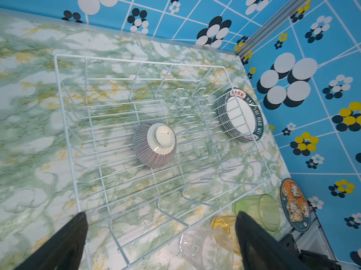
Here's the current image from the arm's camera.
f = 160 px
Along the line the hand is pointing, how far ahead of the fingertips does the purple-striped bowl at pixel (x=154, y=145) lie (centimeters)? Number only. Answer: 22.9
